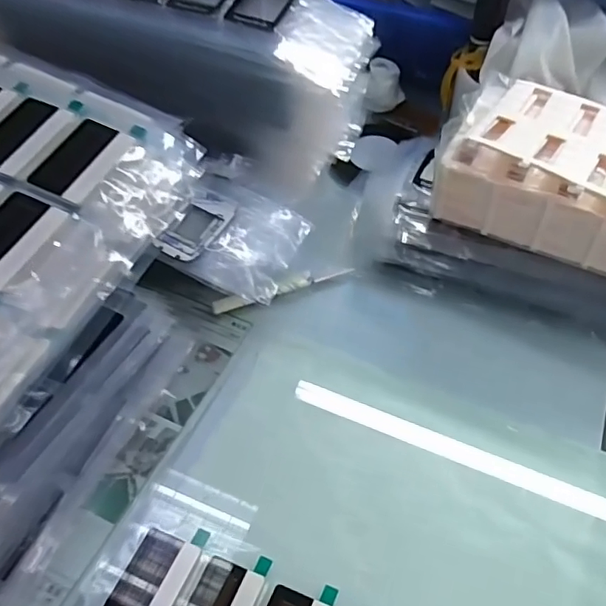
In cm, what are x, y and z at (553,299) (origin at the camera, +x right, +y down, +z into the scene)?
(18.4, -0.3, 38.0)

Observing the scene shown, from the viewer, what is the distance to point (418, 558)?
29.8 cm

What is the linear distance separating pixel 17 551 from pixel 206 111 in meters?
0.319

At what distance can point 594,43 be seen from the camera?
16.03 inches

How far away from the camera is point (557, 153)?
0.340 meters

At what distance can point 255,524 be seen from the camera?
315mm

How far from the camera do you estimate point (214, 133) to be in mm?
447

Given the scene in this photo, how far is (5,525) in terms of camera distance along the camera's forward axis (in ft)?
0.981

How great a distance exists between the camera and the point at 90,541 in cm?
31.7

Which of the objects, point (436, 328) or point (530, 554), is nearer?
point (530, 554)

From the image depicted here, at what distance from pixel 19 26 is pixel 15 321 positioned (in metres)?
0.276

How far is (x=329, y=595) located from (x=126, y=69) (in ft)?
1.247

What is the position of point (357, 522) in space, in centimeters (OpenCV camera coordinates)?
(3.3, 13.4, 31.7)

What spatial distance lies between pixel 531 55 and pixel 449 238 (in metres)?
0.152

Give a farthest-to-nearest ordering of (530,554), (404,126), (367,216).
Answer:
(404,126) → (367,216) → (530,554)

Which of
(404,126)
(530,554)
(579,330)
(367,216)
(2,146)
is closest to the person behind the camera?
(530,554)

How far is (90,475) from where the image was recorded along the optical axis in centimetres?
33.2

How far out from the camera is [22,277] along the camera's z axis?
29.0cm

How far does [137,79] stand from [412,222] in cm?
22.4

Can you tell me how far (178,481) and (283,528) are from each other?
73mm

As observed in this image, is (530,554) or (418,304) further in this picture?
(418,304)

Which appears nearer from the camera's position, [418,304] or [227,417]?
[227,417]

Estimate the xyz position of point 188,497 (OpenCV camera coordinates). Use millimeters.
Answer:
(-69, 120, 330)
